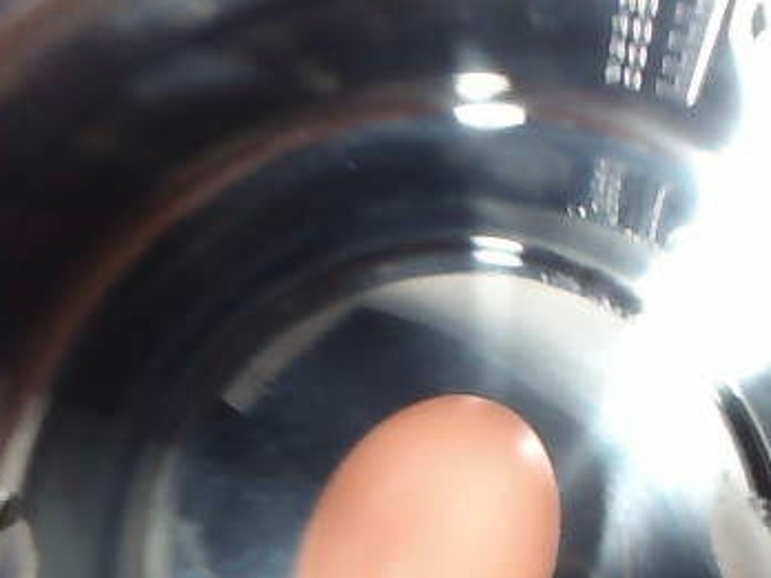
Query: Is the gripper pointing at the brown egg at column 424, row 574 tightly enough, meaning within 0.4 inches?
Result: nope
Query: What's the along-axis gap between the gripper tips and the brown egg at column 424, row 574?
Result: 1.5 centimetres
